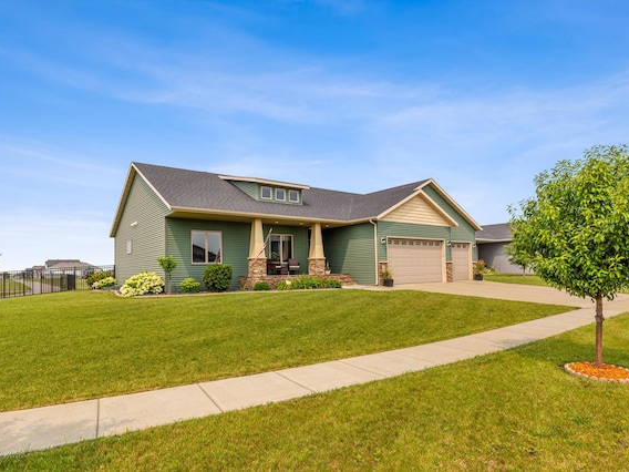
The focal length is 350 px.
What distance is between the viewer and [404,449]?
3210mm

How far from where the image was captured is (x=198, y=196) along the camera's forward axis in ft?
56.9

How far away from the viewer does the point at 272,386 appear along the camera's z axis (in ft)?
16.4

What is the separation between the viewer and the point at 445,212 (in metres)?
23.5

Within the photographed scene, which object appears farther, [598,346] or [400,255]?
[400,255]

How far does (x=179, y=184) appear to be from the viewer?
18.3 m

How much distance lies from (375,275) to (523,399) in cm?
1483

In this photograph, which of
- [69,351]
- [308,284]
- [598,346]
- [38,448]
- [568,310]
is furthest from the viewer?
[308,284]

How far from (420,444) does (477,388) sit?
185cm

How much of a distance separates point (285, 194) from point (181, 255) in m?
7.10

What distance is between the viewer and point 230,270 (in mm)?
16730

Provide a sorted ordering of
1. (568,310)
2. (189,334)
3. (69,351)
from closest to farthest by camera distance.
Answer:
(69,351), (189,334), (568,310)

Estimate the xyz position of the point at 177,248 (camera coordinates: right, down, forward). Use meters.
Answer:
(-6.57, 0.62, 16.80)

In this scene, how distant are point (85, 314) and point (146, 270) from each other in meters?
8.63

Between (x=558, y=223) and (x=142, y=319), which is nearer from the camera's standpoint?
(x=558, y=223)

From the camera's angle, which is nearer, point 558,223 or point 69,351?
point 558,223

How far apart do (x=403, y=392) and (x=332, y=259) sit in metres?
17.8

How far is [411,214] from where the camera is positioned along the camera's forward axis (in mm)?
20905

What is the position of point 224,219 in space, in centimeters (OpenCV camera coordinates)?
(-462, -81, 1789)

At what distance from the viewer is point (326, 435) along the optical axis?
3.46m

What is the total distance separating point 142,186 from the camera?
1923 centimetres

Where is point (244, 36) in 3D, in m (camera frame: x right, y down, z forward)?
(-2.68, -7.59, 13.30)

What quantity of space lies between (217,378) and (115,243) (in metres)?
24.2
